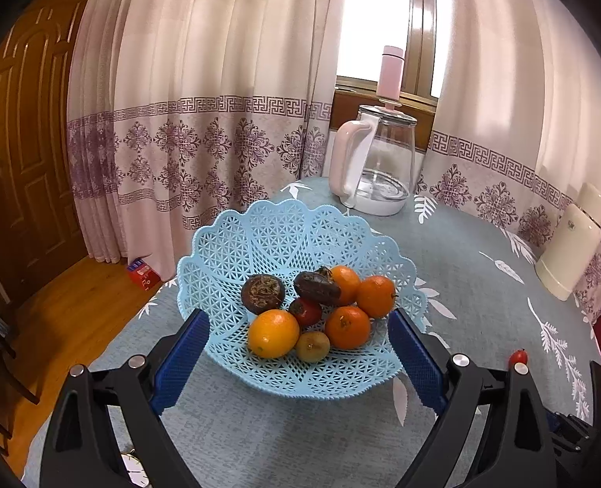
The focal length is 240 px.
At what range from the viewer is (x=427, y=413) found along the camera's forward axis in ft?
0.474

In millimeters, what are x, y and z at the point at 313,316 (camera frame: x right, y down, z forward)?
(11, 61, 197)

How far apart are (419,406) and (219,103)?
2.477 feet

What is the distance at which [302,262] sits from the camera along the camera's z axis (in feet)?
0.908

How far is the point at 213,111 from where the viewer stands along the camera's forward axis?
2.074 feet

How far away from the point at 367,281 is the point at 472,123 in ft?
1.778

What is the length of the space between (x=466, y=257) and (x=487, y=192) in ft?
1.034

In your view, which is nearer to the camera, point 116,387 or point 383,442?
point 116,387

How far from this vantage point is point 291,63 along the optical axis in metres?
0.484

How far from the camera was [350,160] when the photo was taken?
0.391m

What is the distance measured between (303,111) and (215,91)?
11.50 inches

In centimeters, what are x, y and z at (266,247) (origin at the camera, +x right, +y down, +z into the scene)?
(-3.8, 0.4, 26.8)

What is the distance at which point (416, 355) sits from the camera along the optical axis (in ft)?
0.258

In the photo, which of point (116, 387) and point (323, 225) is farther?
point (323, 225)

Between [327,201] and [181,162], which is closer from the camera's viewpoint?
[327,201]

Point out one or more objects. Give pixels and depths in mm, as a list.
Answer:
- blue basket [284,232]: 279 mm

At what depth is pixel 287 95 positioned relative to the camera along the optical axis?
53.1cm

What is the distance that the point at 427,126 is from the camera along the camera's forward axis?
1.646ft
